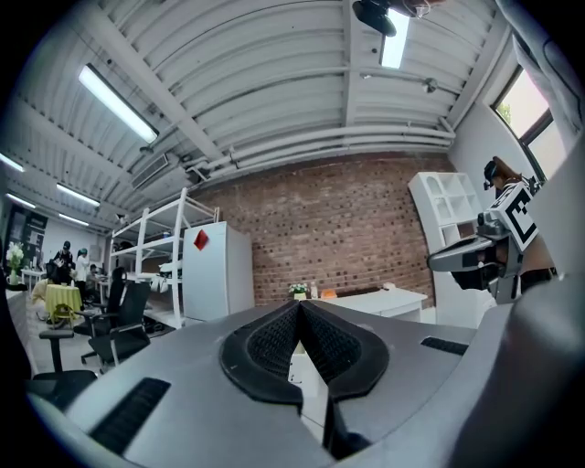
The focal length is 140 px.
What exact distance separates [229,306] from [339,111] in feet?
8.122

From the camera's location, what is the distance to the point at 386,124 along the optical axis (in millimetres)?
1527

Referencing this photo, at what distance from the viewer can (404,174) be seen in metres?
1.524

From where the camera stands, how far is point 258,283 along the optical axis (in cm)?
154.7

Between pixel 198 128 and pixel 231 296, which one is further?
pixel 198 128

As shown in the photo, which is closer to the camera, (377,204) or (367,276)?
(367,276)

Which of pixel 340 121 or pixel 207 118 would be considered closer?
pixel 207 118

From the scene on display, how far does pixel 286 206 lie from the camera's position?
1.715 m

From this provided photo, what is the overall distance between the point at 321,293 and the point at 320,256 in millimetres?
401

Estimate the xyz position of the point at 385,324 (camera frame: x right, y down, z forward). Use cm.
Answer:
(5.3, 5.5, 6.5)

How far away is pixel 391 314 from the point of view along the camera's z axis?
0.727m

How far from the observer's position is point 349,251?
1.452 meters

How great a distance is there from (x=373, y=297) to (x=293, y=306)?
128.6cm

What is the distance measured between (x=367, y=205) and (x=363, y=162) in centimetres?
65.7

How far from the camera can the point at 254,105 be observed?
127.2cm

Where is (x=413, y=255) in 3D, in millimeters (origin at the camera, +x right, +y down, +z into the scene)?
(1342, 268, 1294)

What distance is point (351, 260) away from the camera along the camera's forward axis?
1425mm
